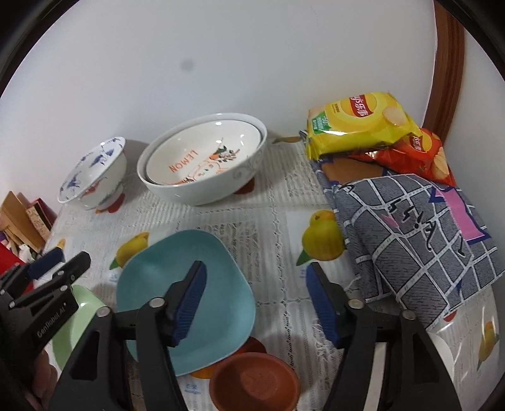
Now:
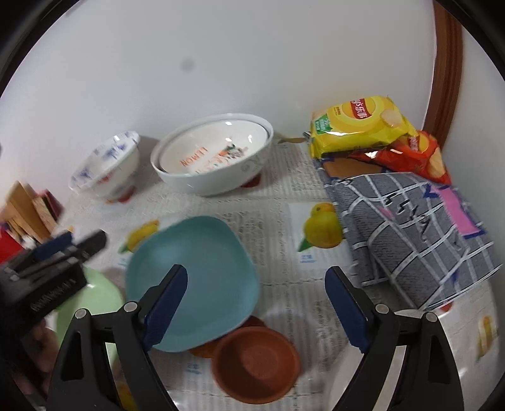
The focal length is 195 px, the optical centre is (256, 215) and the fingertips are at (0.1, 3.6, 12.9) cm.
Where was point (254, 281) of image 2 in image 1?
[250, 299]
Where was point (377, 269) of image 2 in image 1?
[381, 284]
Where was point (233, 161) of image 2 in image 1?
[225, 165]
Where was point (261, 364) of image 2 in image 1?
[260, 384]
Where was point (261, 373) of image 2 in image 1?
[261, 393]
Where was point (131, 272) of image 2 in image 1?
[121, 289]
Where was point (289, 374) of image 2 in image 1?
[290, 397]
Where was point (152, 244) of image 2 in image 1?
[142, 261]
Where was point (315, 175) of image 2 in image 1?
[313, 179]
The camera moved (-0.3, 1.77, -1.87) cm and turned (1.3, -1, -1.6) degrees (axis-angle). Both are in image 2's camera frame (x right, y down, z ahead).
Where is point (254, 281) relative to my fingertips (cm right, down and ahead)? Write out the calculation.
In image 1: (250, 299)
Lens distortion: too large to triangulate
Depth by eye ≈ 16.9 cm
Right of the camera ≈ -0.2 cm
Down from the camera ≈ 5.9 cm
Offset = (right, down, depth) − fingertips = (-0.2, 5.9, 16.9) − (0.1, 3.6, 12.9) = (-0.3, 2.3, 4.0) cm
Would the fingertips close on that exact spot? no
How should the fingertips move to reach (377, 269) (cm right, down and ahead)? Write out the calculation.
In image 1: (381, 284)
Lens distortion: too large to triangulate
Depth by eye ≈ 16.5 cm
Right of the camera ≈ 12.2 cm
Down from the camera ≈ 5.5 cm
Offset = (right, down, depth) − fingertips = (12.2, 5.5, 16.5) − (0.1, 3.6, 12.9) = (12.1, 1.9, 3.6) cm
Would the fingertips close on that exact spot? no
